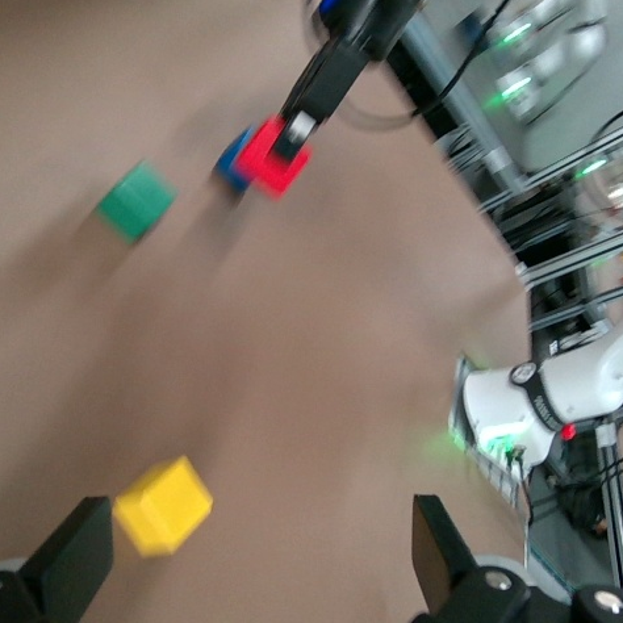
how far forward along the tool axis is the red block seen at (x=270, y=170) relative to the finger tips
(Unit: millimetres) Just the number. 353
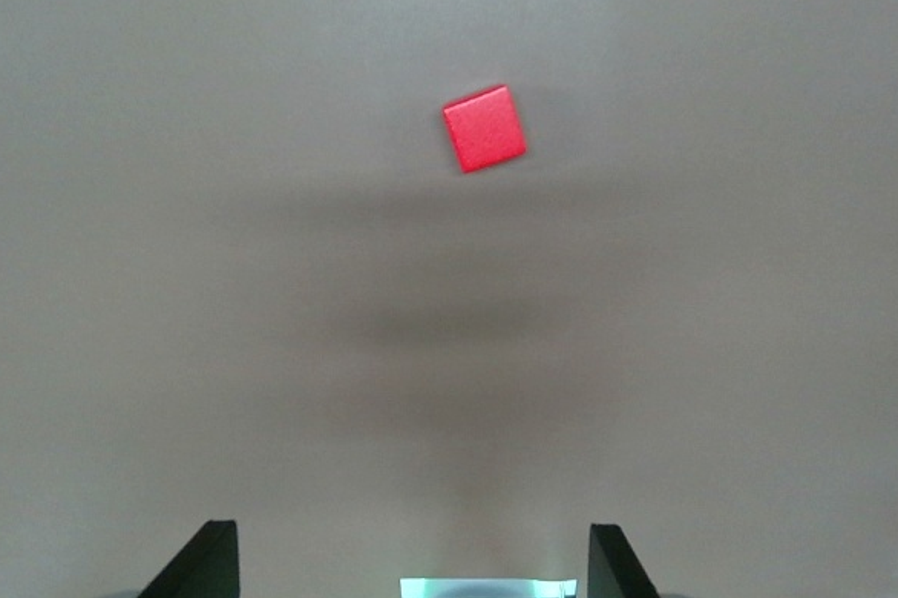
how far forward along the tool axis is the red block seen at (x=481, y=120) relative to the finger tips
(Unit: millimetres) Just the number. 276
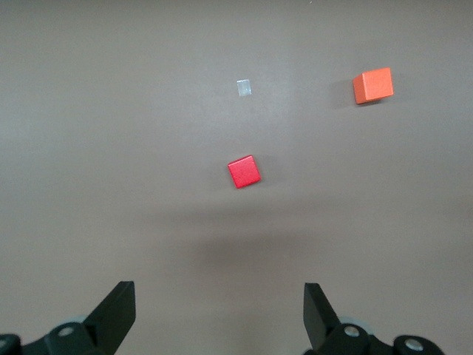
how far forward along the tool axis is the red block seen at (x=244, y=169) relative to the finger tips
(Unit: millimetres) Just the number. 377
